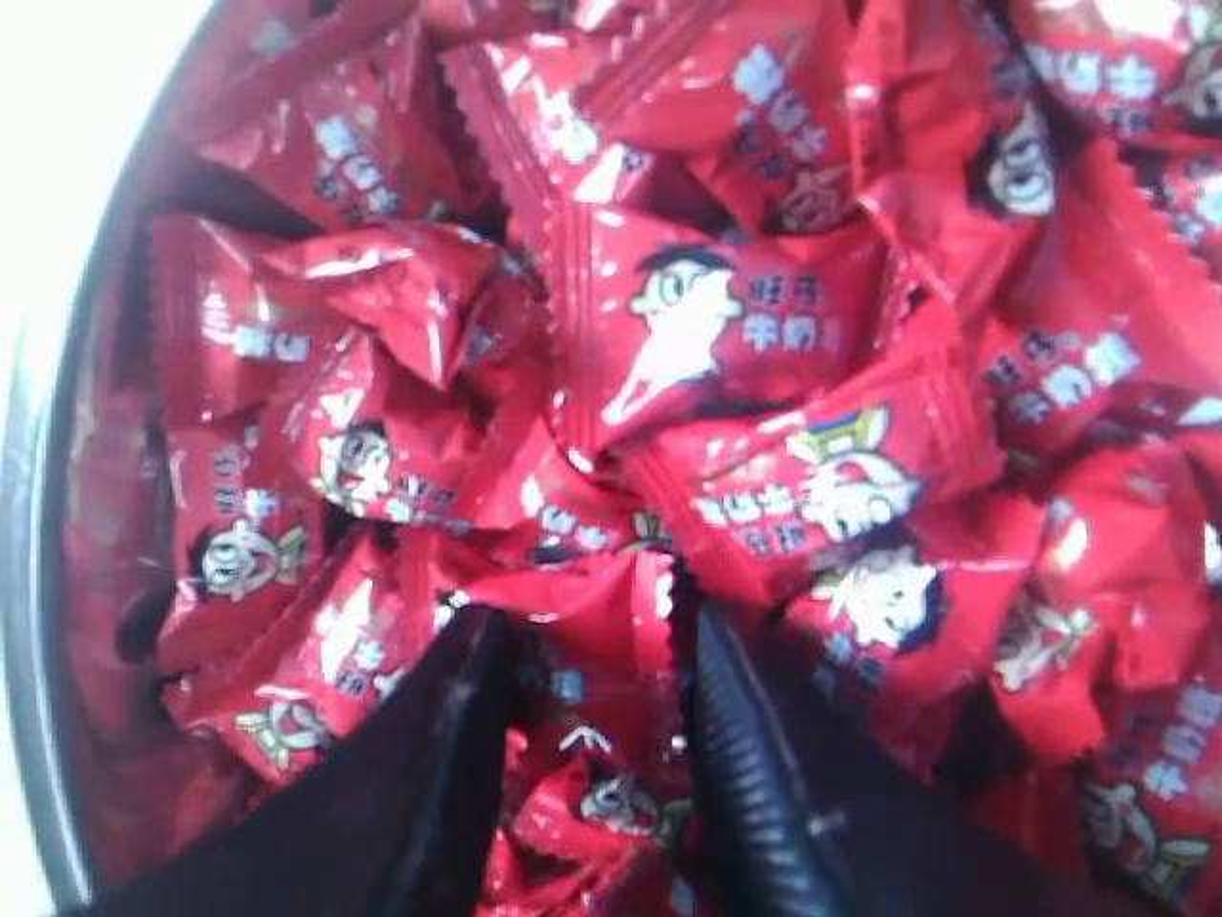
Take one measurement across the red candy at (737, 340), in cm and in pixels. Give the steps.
Real span: about 3.6 cm
Edge pixels: (556, 328), (864, 349)
Span in pixels = sqrt((864 - 556)^2 + (349 - 328)^2) = 309 px
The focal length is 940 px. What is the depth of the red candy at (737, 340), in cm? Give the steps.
Distance from the camera = focal length * real span / span in pixels = 940 * 3.6 / 309 = 11.0 cm
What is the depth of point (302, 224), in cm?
12.5
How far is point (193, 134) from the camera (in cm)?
11.5
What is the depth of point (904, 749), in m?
0.112
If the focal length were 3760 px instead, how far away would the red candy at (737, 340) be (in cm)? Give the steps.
Distance from the camera = focal length * real span / span in pixels = 3760 * 3.6 / 309 = 43.8 cm
